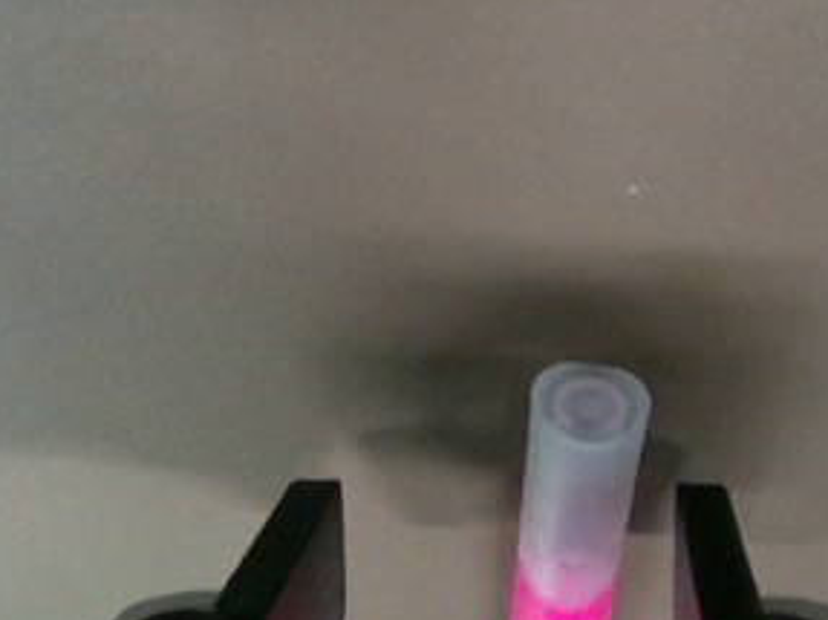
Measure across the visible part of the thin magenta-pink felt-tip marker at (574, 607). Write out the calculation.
Actual span ≈ 1.5 cm
Edges: (510, 599), (613, 613)
Span in pixels = sqrt((613 - 510)^2 + (613 - 599)^2) = 104 px
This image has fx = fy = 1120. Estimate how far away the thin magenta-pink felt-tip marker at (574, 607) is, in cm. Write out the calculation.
Distance = focal length * actual span / span in pixels = 1120 * 1.5 / 104 = 16.2 cm
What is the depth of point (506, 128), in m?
0.126
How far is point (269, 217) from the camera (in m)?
0.136
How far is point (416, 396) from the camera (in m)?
0.153
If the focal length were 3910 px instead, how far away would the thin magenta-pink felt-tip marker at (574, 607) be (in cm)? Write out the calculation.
Distance = focal length * actual span / span in pixels = 3910 * 1.5 / 104 = 56.4 cm
